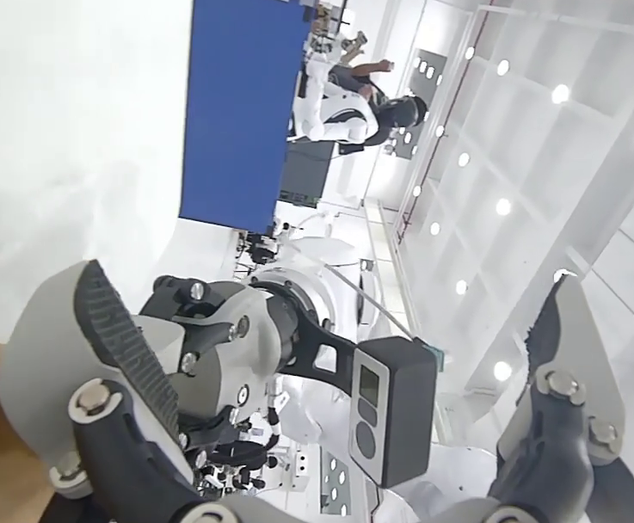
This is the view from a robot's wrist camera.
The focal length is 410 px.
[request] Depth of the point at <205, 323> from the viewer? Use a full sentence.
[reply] In camera coordinates, the point at <205, 323> has a depth of 0.201 m.
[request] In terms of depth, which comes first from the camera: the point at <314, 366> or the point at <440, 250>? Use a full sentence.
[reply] Between the point at <314, 366> and the point at <440, 250>, the one more in the foreground is the point at <314, 366>.
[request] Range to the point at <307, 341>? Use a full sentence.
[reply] The distance between the lens and the point at <307, 341> is 0.273 m.
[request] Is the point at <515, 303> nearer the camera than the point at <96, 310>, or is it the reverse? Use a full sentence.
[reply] Of the point at <96, 310> and the point at <515, 303>, the one nearer the lens is the point at <96, 310>.
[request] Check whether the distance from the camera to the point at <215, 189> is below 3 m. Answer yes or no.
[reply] Yes
